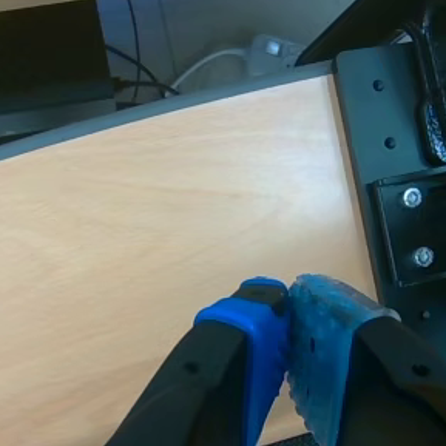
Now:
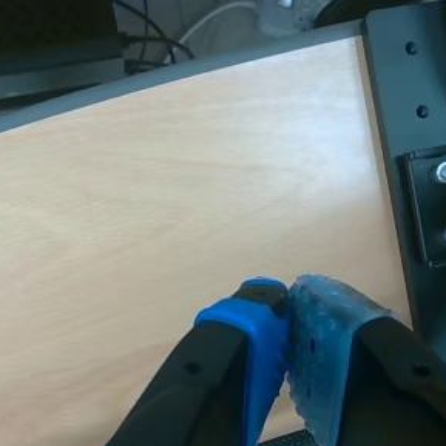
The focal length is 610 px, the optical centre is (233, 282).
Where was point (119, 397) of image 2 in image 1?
[106, 411]
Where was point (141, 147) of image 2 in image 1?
[128, 175]
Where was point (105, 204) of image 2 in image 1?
[95, 228]
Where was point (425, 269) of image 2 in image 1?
[396, 288]
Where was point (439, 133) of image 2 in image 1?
[405, 162]
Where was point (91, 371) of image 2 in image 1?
[80, 386]
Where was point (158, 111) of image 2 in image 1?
[144, 143]
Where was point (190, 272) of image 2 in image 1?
[174, 292]
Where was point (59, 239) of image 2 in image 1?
[51, 261]
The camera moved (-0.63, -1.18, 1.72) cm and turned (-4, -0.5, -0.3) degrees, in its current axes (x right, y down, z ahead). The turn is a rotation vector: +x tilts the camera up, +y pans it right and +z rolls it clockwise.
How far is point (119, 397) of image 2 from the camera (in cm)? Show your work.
Match in image 1: (106, 411)
Lens distortion: small
Corrected for the turn = (106, 411) rotated by (4, 0.5, 0.3) degrees = (112, 366)
Disparity in y = 366 - 397 = -31 px
Pixels from centre = 366 - 282 = 84 px
Depth = (focal length × move down - pixels from centre × move ahead) / disparity = (610 × (-1.18) - 84 × 1.72) / (-31) = (-719.8 - 144.48) / (-31) = -864.28 / (-31) = 27.9 cm
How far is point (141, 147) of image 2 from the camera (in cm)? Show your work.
Match in image 1: (128, 175)
Lens distortion: small
Corrected for the turn = (128, 175) rotated by (4, 0.5, 0.3) degrees = (133, 130)
Disparity in y = 130 - 147 = -17 px
Pixels from centre = 130 - 282 = -152 px
Depth = (focal length × move down - pixels from centre × move ahead) / disparity = (610 × (-1.18) - (-152) × 1.72) / (-17) = (-719.8 - (-261.44)) / (-17) = -458.36 / (-17) = 27.0 cm
